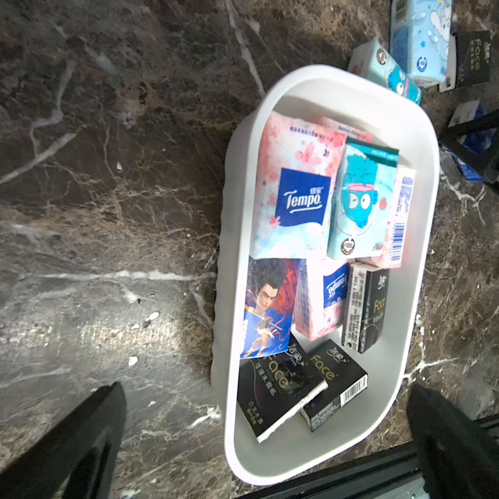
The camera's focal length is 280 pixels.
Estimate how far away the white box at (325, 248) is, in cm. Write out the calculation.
Physical size ~ 24.0 cm
Edges: (309, 467), (339, 69)
Apparent size = sqrt((339 - 309)**2 + (467 - 69)**2) = 399 px
Depth = focal length * physical size / apparent size = 280 * 24.0 / 399 = 16.8 cm
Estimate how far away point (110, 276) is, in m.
0.173
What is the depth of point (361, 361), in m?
0.260
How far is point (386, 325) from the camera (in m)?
0.241
